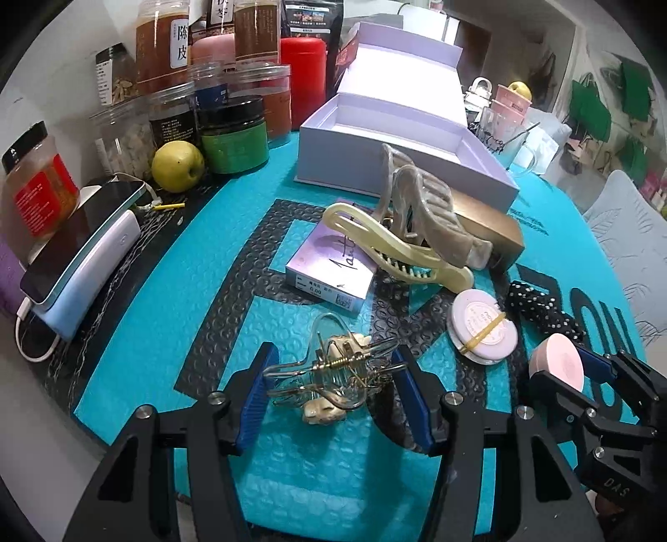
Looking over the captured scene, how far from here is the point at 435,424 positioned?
0.07 meters

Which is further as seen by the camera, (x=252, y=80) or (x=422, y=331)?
(x=252, y=80)

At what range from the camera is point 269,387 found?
0.321 feet

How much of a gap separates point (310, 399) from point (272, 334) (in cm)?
5.1

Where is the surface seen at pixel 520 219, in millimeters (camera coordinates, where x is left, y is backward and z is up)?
(-253, -267, 83)

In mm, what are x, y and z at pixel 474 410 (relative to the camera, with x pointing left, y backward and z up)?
(-46, -66, -41)

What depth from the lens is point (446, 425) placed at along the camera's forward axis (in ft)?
0.22

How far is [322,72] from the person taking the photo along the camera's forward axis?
0.935 feet

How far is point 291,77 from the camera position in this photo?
0.872 ft

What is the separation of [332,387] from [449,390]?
7.8 centimetres

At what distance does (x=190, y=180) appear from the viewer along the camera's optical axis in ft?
0.68

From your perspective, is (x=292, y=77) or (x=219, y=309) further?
(x=292, y=77)

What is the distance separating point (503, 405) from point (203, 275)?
0.700 ft

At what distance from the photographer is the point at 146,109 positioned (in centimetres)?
17.0

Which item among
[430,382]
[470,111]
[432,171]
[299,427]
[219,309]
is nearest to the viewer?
[430,382]

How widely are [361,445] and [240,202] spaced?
0.20 metres

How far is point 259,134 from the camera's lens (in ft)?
0.73
